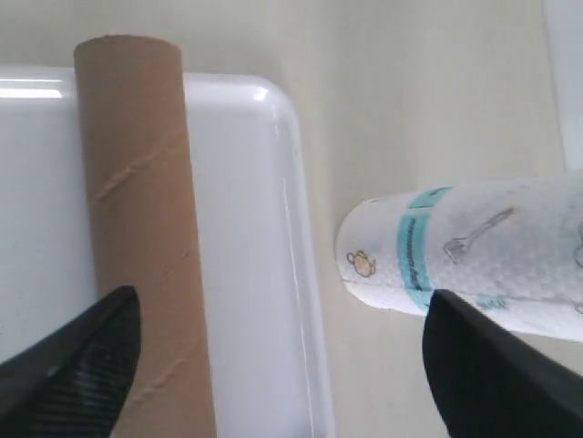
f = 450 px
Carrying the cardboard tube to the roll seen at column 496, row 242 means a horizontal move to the right in the frame.
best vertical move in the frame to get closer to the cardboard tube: up
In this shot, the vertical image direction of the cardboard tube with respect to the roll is up.
